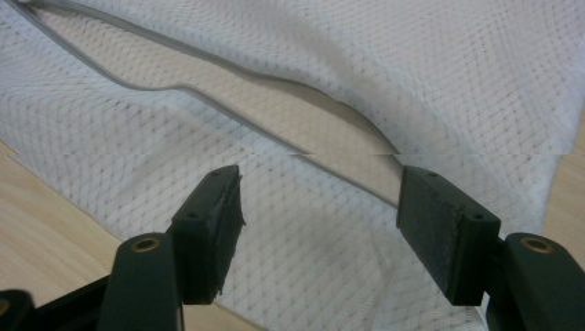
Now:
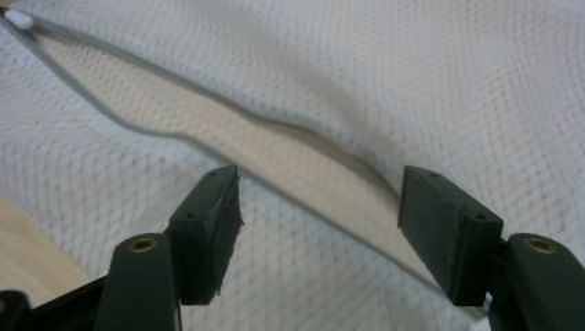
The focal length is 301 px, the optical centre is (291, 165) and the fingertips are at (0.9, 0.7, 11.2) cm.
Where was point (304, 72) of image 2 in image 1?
[294, 30]
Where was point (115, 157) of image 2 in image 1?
[121, 108]
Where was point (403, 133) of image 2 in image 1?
[389, 82]
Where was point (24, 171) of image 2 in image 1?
[37, 126]
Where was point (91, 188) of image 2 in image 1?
[101, 137]
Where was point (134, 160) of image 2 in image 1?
[139, 109]
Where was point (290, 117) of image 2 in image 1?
[282, 70]
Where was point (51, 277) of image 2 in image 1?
[63, 225]
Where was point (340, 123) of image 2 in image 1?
[328, 73]
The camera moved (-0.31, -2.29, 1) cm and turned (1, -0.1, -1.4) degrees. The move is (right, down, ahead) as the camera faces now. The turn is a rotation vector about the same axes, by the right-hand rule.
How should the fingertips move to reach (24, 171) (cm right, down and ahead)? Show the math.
In image 1: (37, 126)
Lens distortion: small
Corrected for the turn = (37, 126) rotated by (-1, 0.1, 1.4) degrees = (39, 125)
Parallax in y = 125 - 171 = -46 px
Pixels from centre = 125 - 165 = -40 px
Depth = (focal length * move down - pixels from centre * move ahead) / parallax = (301 * (-2.29) - (-40) * 1) / (-46) = (-689.29 - (-40)) / (-46) = -649.29 / (-46) = 14.1 cm
Right of the camera: about -12.7 cm
Down from the camera: about 0.3 cm
From the fingertips = (right, down, depth) - fingertips = (-12.7, 0.3, 14.1) - (0.9, 0.7, 11.2) = (-13.6, -0.4, 2.9) cm
Between the fingers? no
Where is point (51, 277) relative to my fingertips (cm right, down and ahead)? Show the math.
In image 1: (63, 225)
Lens distortion: small
Corrected for the turn = (63, 225) rotated by (-1, 0.1, 1.4) degrees = (62, 225)
Parallax in y = 225 - 277 = -52 px
Pixels from centre = 225 - 165 = 60 px
Depth = (focal length * move down - pixels from centre * move ahead) / parallax = (301 * (-2.29) - 60 * 1) / (-52) = (-689.29 - 60) / (-52) = -749.29 / (-52) = 14.4 cm
Right of the camera: about -11.6 cm
Down from the camera: about 5.5 cm
From the fingertips = (right, down, depth) - fingertips = (-11.6, 5.5, 14.4) - (0.9, 0.7, 11.2) = (-12.5, 4.8, 3.2) cm
Between the fingers? no
